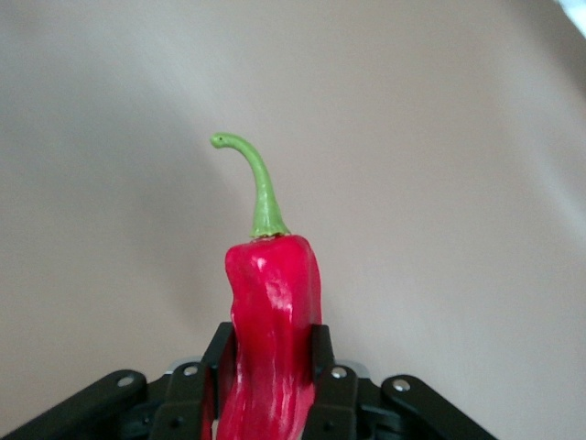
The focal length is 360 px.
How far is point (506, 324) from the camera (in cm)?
34.9
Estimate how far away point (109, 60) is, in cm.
34.1
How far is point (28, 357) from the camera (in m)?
0.34
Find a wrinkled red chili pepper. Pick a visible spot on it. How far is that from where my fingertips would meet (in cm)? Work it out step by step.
Where the fingertips would meet: at (273, 358), depth ~ 16.4 cm
Wrinkled red chili pepper: at (273, 302), depth ~ 13.3 cm
Ahead = object depth - fingertip depth = 13.3 - 16.4 = -3.1 cm
Right of the fingertips ~ 0.2 cm
Down from the fingertips ~ -3.3 cm
Total distance = sqrt(ahead**2 + right**2 + down**2) = sqrt((-3.1)**2 + 0.2**2 + (-3.3)**2) = 4.5 cm
